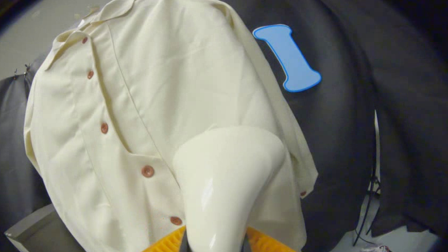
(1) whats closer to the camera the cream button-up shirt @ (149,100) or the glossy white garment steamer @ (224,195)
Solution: The glossy white garment steamer.
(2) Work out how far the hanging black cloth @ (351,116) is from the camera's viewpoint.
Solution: 46.6 cm.
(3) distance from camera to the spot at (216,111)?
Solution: 19.3 cm.
